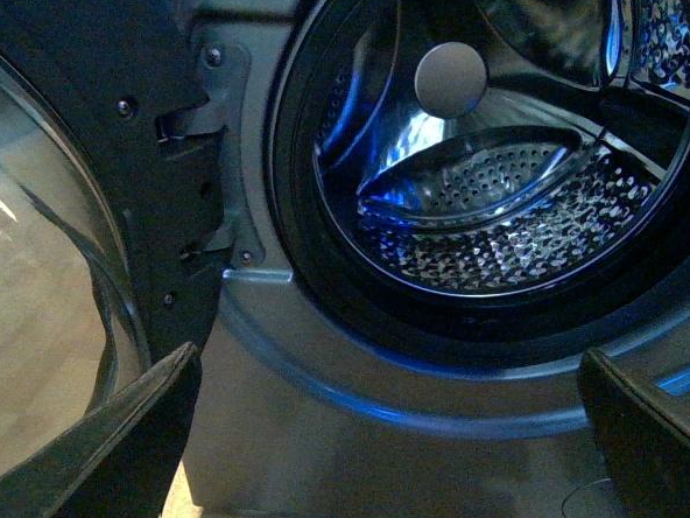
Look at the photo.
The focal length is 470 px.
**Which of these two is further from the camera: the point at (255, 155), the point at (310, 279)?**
point at (310, 279)

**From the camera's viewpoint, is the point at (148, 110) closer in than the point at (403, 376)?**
Yes

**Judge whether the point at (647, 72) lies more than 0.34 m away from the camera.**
Yes

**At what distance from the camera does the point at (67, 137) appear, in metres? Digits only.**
0.212

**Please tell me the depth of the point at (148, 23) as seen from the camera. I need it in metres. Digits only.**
0.241

